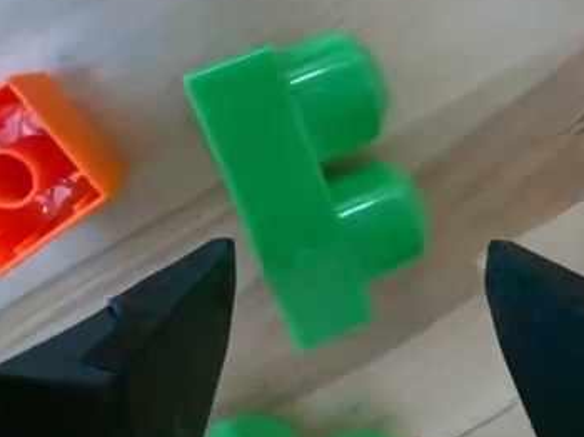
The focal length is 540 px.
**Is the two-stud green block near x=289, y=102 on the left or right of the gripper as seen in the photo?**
left

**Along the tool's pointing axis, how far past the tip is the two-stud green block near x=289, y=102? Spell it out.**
eleven millimetres

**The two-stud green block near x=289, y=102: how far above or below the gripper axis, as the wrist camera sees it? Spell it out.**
thirty-two millimetres up

